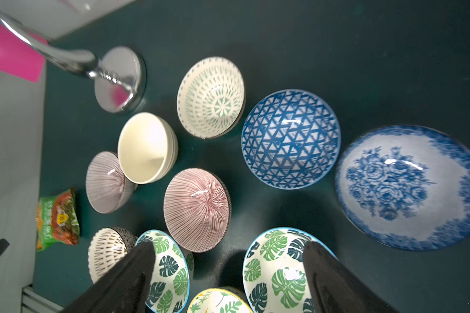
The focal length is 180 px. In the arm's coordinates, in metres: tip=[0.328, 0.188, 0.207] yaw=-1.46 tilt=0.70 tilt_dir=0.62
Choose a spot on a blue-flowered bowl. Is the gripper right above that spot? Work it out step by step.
Blue-flowered bowl: at (402, 187)
Spot straight below the gripper: (273, 206)
Gap right in the image ~ 0.152 m
Gap up in the image ~ 0.030 m
Image right, in the arm's axes = (cos(yaw), sin(yaw)) = (cos(-1.46), sin(-1.46)) = (0.111, -0.994)
Image up, in the arm's axes = (-sin(yaw), cos(yaw)) = (0.994, 0.111)
Move = gap right * image right + gap up * image up = 0.152 * (0.111, -0.994) + 0.030 * (0.994, 0.111) = (0.047, -0.148) m
New position = tip + move = (0.328, 0.188) + (0.047, -0.148) = (0.375, 0.040) m
Distance to move = sqrt(0.047**2 + (-0.148)**2) = 0.155 m
Lined up (within 0.02 m)? 0.155 >= 0.02, so no
